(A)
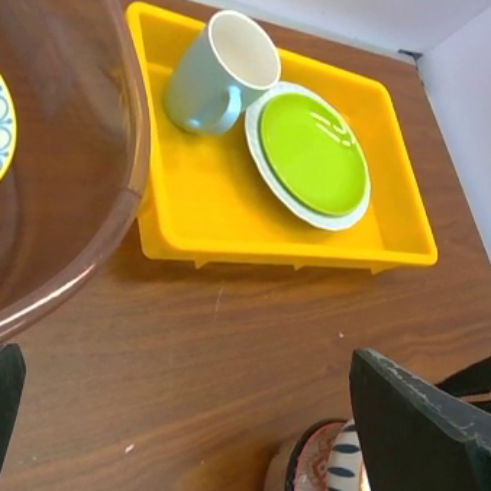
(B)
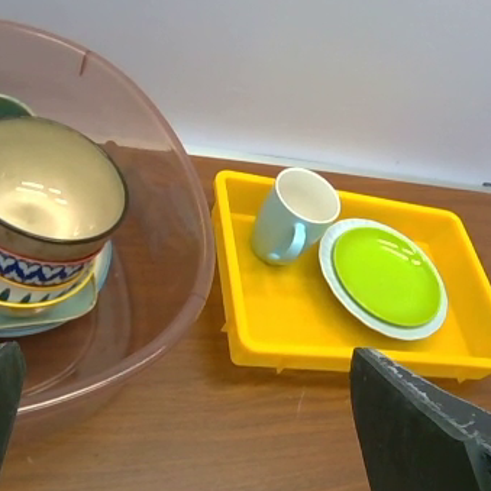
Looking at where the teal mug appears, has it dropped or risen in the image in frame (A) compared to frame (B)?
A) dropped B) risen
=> B) risen
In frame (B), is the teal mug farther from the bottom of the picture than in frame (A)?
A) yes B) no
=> B) no
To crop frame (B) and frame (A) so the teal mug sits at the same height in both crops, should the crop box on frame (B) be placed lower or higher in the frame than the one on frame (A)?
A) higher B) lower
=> B) lower
